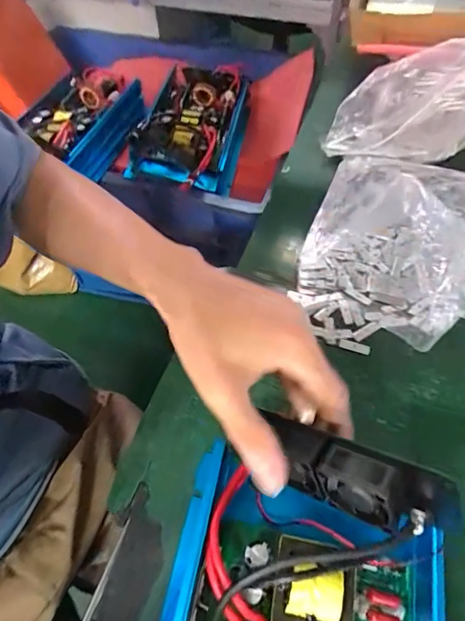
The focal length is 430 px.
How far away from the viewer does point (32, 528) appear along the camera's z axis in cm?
41.9

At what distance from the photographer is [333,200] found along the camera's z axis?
1.415 feet

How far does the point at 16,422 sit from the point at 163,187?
0.415 metres

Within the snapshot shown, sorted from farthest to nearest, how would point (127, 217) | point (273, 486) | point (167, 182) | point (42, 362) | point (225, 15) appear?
point (225, 15), point (167, 182), point (42, 362), point (127, 217), point (273, 486)

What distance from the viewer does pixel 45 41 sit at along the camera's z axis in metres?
0.817

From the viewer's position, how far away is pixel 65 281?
3.909 ft

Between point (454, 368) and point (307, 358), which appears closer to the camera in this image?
point (307, 358)

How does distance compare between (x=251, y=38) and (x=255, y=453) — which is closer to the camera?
(x=255, y=453)

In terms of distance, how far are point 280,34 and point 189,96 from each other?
0.656ft

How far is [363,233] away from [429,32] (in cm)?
22.2

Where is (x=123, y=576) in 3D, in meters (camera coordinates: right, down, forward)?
(-0.072, 0.176, 0.285)

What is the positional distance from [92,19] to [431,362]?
3.143ft

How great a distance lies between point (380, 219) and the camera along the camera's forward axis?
0.395 m

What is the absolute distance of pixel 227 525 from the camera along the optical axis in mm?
285

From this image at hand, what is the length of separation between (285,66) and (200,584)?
0.869m

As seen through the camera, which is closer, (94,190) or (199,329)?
(199,329)

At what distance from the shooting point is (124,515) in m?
0.309

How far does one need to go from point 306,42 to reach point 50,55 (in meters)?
0.495

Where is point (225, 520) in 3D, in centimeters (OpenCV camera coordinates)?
(-0.4, 14.0, 28.7)

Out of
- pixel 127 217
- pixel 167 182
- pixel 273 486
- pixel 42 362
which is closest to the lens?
pixel 273 486

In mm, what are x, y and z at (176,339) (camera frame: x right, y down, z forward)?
(-33, 17, 254)

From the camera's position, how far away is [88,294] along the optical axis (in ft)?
3.990

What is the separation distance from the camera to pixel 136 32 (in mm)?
870
